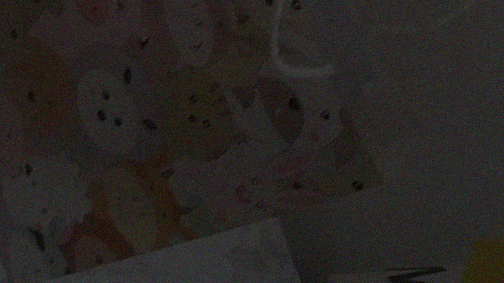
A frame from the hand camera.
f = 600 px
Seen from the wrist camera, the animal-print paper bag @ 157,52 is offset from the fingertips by 0.02m to the left.
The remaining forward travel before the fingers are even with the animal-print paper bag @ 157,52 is 0.22m.
